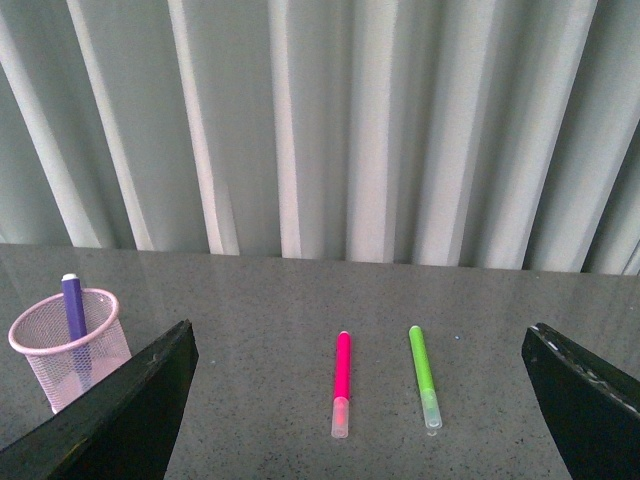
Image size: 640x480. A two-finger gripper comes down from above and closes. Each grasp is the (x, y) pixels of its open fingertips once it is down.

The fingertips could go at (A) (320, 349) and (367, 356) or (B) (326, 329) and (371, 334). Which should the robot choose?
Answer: A

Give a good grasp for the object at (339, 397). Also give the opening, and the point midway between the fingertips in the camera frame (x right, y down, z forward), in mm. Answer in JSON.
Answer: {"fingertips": [[321, 363], [365, 368]], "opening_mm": 50, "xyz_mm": [26, 136, 446]}

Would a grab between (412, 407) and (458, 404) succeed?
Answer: No

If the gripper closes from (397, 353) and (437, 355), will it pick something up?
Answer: Yes

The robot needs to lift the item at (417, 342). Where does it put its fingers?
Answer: [[405, 373], [438, 374]]

